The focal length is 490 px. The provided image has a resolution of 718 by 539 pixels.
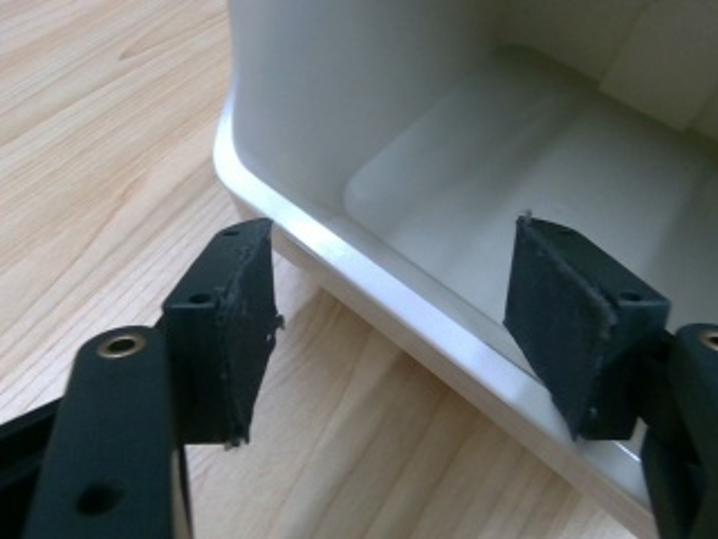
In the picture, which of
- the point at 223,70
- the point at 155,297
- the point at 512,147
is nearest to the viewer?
the point at 155,297

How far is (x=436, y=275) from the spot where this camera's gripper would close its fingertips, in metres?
0.054

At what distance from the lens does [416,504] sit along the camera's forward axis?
0.428ft

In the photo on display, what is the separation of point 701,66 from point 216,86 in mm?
189

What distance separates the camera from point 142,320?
0.510 ft

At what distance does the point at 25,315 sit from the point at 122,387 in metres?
0.120

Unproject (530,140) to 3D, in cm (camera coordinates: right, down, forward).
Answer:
(6.7, -5.1, 19.1)

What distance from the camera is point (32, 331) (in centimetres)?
15.3

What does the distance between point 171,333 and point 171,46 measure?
0.194m

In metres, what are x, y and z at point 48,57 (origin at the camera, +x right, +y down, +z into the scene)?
(-0.140, -0.095, 0.218)

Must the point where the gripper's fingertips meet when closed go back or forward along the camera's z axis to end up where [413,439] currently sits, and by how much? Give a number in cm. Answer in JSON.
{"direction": "forward", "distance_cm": 2.7}

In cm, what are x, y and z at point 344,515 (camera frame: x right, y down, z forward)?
(-0.4, 6.5, 12.9)

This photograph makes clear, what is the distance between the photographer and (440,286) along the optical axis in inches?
6.34

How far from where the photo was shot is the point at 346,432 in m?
0.139

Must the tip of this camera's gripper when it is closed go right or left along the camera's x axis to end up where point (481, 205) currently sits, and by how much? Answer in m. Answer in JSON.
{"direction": "right", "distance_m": 0.034}

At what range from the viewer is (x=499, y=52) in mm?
214

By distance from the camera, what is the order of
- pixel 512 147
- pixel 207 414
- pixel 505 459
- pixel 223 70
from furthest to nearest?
pixel 223 70 → pixel 512 147 → pixel 505 459 → pixel 207 414

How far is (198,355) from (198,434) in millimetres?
15

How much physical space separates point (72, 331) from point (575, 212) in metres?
0.174

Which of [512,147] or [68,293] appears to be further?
[512,147]

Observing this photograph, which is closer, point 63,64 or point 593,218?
point 593,218

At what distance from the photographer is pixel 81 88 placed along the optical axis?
0.684 feet

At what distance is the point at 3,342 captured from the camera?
0.497 ft

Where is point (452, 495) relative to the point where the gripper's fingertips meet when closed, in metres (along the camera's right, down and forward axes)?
(0.015, 0.059, 0.020)

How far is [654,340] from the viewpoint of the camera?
0.242 ft

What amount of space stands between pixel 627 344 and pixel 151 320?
135 mm

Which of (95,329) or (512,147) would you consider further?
(512,147)
